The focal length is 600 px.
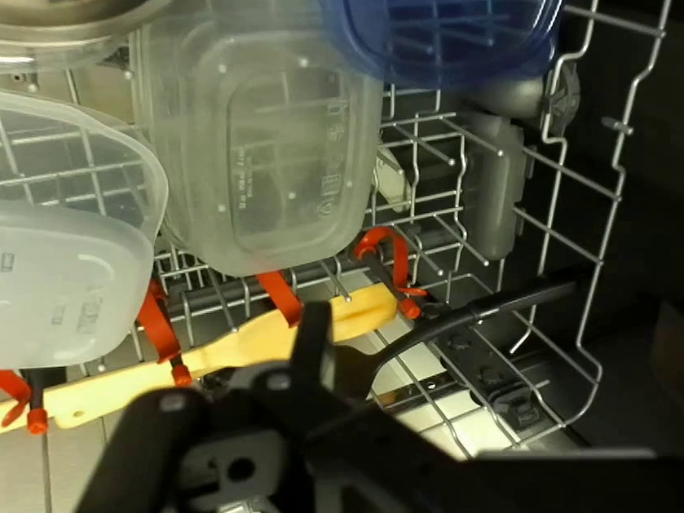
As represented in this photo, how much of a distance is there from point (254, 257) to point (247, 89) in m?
0.11

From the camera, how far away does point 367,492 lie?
8.5 centimetres

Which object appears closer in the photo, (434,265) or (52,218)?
(52,218)

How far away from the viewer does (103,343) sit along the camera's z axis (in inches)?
14.83

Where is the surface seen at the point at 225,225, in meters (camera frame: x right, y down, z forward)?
(-0.071, -0.019, 0.374)

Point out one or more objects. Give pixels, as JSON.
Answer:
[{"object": "clear tub", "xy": [284, 127]}]

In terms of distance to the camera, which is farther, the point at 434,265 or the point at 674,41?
the point at 434,265

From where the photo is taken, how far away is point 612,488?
0.09 metres

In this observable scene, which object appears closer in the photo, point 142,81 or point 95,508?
point 95,508

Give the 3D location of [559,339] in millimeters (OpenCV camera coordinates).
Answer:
(179, 69, 480)

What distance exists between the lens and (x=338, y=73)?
13.53 inches

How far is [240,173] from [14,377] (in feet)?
0.68

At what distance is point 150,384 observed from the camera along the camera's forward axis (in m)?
0.45

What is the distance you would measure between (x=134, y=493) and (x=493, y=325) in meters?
0.48

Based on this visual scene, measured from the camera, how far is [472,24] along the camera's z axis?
0.34m

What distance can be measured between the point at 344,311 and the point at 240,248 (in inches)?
5.71

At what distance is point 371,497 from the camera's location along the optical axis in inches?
3.33

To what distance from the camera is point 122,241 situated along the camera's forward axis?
1.112 feet
